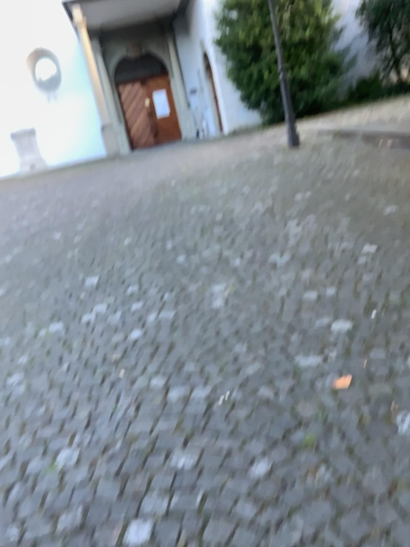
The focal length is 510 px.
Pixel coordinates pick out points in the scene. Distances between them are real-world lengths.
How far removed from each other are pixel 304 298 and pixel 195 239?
1.91 meters

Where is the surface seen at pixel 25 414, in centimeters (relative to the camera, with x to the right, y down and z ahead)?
(-87, 69, 246)

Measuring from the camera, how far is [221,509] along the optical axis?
1.64 m

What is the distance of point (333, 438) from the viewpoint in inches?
72.4

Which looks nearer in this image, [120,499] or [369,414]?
[120,499]

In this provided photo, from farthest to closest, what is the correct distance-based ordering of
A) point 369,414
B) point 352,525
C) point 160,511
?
point 369,414 → point 160,511 → point 352,525

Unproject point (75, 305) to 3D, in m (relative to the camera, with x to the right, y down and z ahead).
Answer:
(-0.97, 0.24, 3.77)

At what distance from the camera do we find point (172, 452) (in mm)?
1961

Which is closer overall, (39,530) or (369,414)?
(39,530)

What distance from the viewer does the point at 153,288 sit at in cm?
378

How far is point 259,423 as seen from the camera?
2014mm

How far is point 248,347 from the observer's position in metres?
2.62

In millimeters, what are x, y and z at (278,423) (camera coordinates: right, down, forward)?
(290, 591, 1987)

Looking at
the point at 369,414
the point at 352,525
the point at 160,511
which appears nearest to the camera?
the point at 352,525

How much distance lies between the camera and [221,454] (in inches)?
74.3

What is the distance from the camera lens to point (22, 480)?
200cm

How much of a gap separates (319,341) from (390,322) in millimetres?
369

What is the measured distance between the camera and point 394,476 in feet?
5.32

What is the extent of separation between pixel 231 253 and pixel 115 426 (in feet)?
7.15

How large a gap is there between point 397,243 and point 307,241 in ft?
2.30

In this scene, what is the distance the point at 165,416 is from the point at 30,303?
88.5 inches

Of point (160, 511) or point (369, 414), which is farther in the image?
point (369, 414)

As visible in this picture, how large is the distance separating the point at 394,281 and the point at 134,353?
1.56 meters
